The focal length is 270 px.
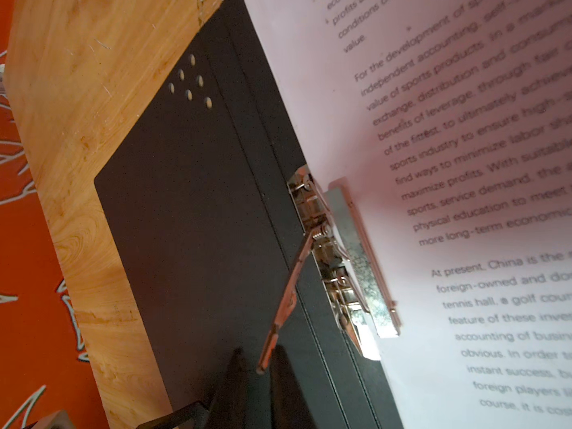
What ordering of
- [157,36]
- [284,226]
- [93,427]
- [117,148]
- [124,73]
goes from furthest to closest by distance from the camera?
[93,427] > [117,148] > [124,73] > [157,36] > [284,226]

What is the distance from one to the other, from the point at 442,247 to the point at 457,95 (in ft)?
0.182

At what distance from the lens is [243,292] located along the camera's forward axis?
0.194m

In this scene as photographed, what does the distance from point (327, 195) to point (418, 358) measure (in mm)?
82

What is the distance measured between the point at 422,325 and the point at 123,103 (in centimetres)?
27.7

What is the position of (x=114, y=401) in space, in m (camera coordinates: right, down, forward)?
(-0.291, 0.295, 0.440)

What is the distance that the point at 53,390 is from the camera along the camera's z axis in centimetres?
47.9

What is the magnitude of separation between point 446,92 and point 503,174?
34 millimetres

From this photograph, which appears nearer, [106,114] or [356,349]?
[356,349]

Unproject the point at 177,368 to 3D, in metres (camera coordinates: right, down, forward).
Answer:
(-0.114, 0.151, 0.279)

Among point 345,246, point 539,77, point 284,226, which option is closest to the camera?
point 539,77

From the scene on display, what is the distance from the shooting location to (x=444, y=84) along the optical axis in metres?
0.107

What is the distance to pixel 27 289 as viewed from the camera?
0.474 meters

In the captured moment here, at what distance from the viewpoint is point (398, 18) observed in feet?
0.359

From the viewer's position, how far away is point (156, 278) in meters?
0.264

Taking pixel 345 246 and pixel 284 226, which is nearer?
pixel 345 246

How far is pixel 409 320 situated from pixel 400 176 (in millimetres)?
62

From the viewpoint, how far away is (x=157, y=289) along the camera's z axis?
27.0 cm

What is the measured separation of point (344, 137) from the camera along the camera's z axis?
12.9 centimetres

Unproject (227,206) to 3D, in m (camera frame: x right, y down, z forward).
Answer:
(-0.042, -0.005, 0.185)

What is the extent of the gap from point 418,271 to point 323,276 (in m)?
0.047

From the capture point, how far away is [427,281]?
4.91 inches

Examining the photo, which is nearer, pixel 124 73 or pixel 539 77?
pixel 539 77
